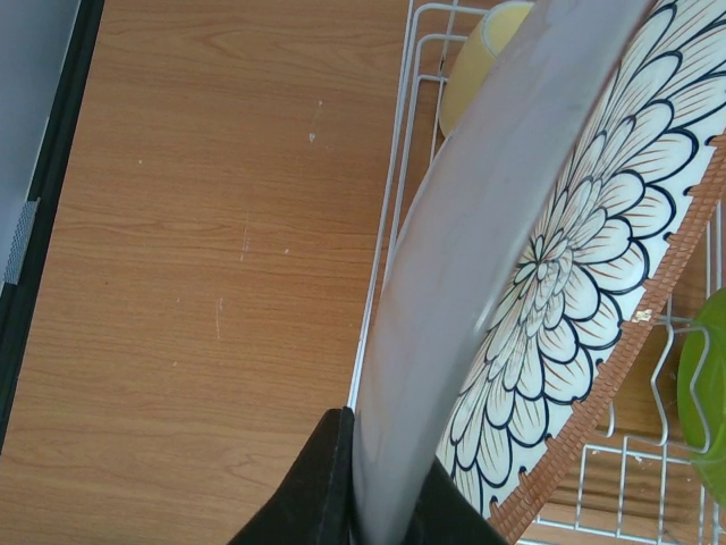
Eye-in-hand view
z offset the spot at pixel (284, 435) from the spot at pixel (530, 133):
12 inches.
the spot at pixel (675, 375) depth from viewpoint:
14 inches.
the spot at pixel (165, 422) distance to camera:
15 inches.
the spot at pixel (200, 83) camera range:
16 inches.
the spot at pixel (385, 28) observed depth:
16 inches.
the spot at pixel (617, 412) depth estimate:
14 inches.
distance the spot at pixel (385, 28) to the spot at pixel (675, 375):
16 inches.
